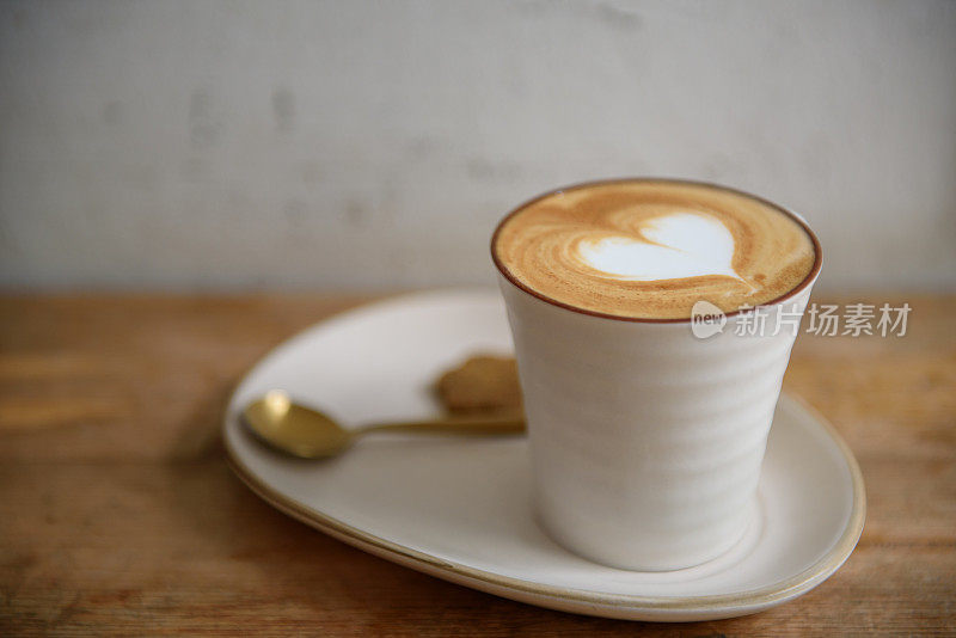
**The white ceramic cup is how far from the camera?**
Approximately 0.308 meters.

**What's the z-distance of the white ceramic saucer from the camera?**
Approximately 0.371 meters.

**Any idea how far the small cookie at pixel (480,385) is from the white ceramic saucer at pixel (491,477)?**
Approximately 0.046 meters.

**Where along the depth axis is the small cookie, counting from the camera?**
Approximately 0.409 meters.

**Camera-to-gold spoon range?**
Approximately 0.384 meters.

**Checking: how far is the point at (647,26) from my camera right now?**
Approximately 0.437 meters.

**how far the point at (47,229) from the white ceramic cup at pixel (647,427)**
Approximately 0.284 meters.

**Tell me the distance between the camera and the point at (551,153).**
Approximately 0.467 meters.

